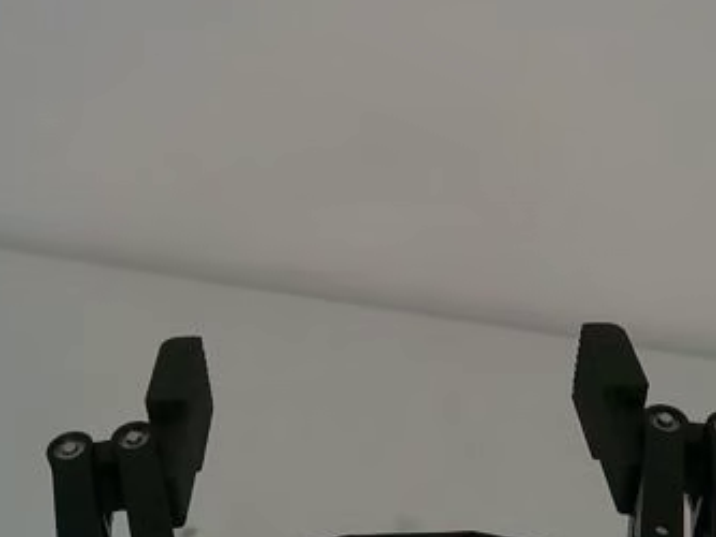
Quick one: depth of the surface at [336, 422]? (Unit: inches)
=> It's about 15.5 in away.
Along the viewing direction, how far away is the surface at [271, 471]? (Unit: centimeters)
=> Maybe 37.1 cm.
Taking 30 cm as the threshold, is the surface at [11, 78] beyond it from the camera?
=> Yes.
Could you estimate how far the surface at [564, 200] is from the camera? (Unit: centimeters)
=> The camera is 40.8 cm from the surface at [564, 200].
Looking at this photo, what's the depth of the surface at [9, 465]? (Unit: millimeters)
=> It's roughly 359 mm from the lens.
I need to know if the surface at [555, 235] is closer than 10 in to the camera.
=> No.
